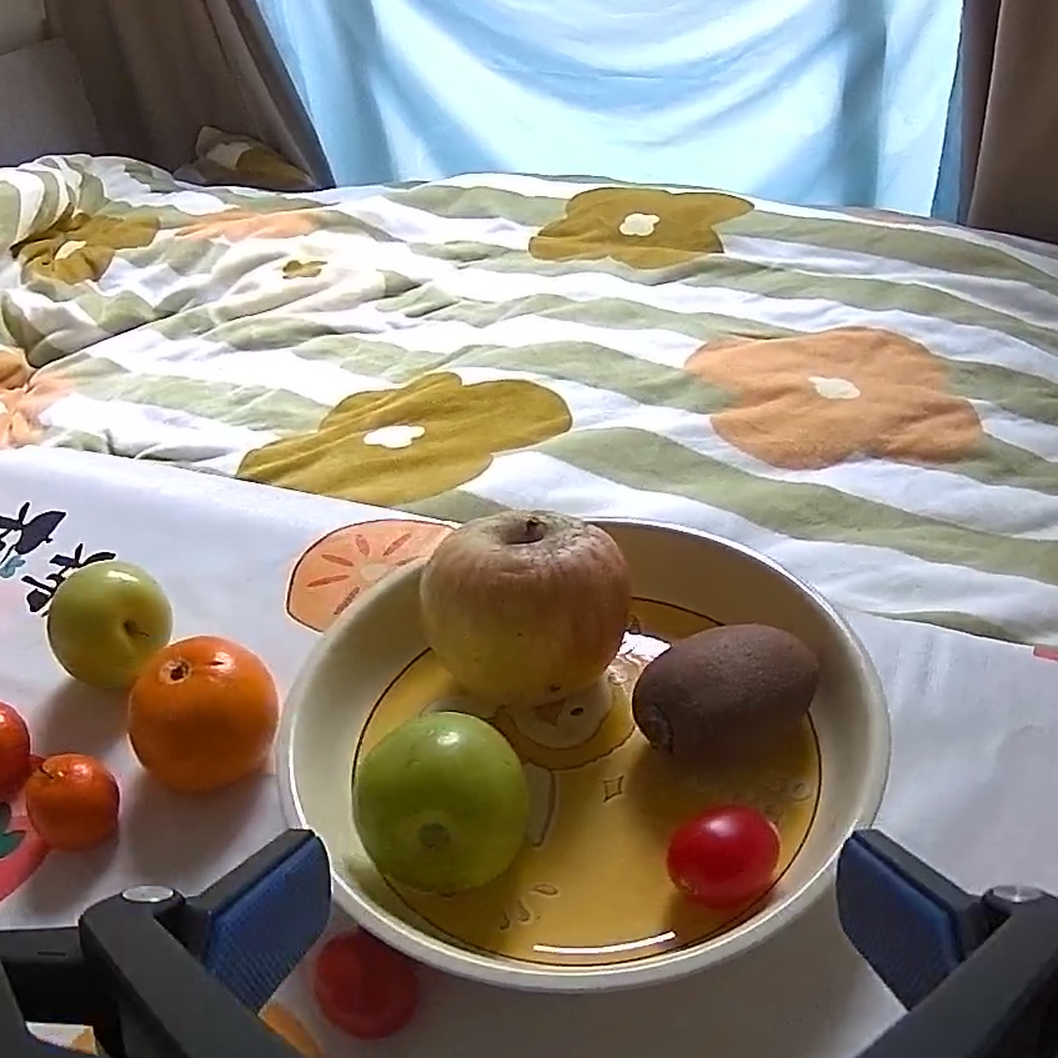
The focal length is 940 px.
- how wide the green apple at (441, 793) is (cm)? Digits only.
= 5.1
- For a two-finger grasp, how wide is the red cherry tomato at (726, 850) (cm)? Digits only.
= 3.2
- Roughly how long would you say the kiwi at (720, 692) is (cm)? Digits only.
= 6.4
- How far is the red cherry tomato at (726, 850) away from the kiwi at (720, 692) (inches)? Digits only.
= 2.1
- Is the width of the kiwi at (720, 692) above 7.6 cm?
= no
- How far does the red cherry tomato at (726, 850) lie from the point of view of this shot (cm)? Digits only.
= 26.0
